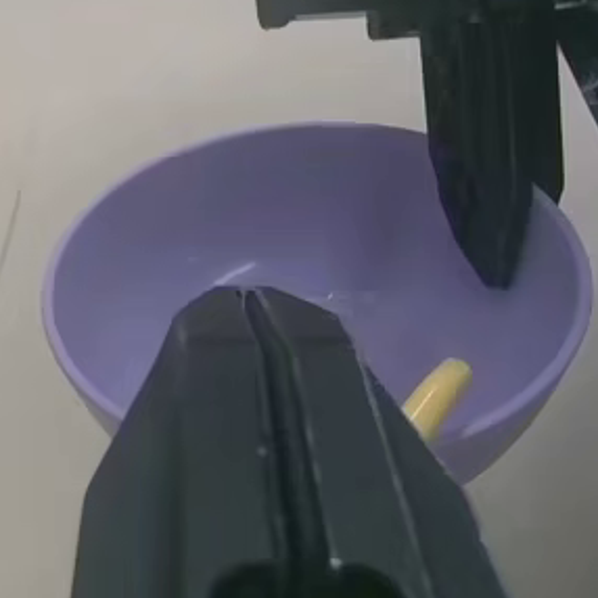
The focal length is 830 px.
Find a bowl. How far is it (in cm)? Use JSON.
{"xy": [316, 247], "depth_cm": 26.8}
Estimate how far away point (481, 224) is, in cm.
23.5
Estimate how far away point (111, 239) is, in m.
0.255
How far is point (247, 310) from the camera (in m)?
0.081
